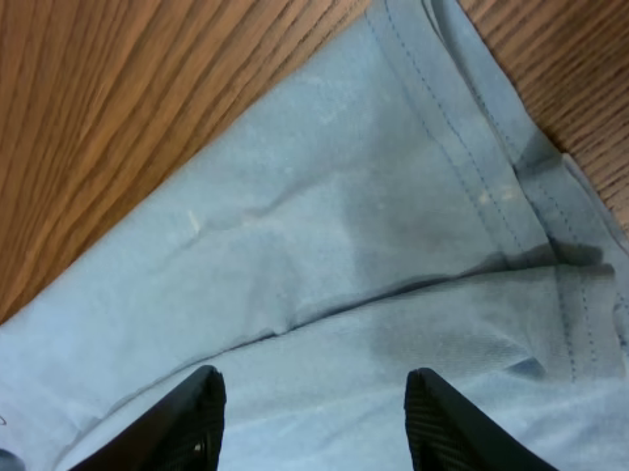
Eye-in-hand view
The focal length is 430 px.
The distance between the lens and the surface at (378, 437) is 210 mm.
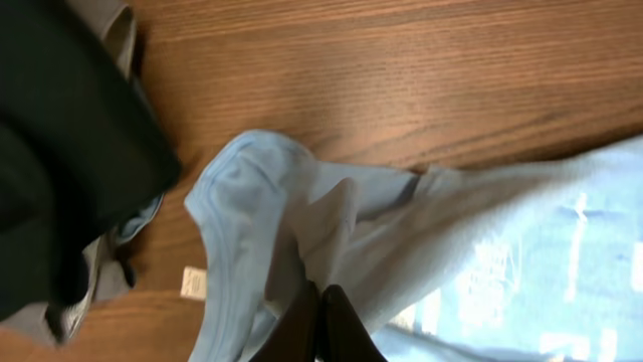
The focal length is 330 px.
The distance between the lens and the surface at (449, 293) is 282 mm.
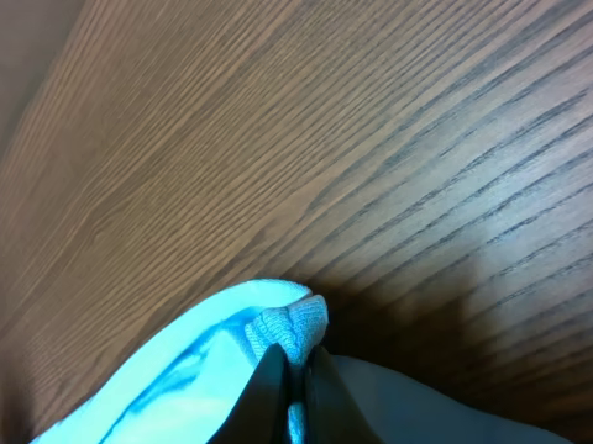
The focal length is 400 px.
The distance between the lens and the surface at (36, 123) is 380 mm.
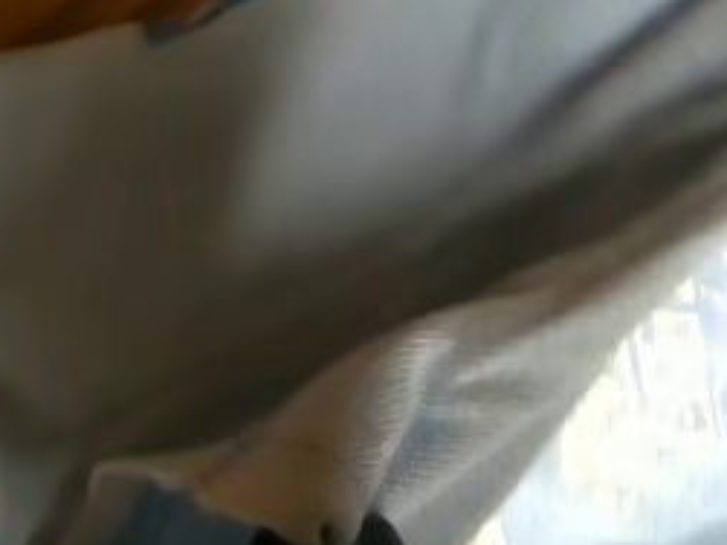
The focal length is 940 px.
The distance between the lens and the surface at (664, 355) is 212 mm.
